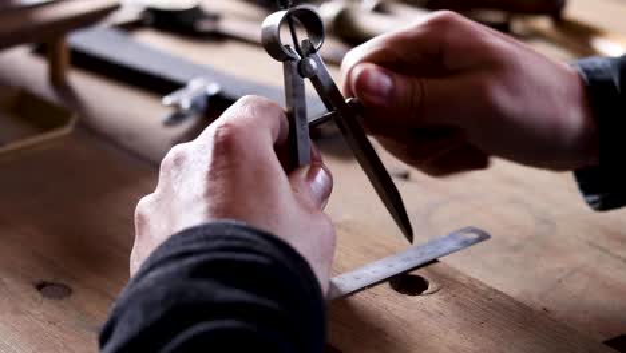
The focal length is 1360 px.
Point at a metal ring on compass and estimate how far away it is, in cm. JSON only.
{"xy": [282, 20], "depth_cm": 60.8}
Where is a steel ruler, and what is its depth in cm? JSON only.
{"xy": [403, 262], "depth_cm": 65.4}
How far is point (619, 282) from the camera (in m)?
0.671
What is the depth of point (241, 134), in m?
0.578
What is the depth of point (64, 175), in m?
0.730
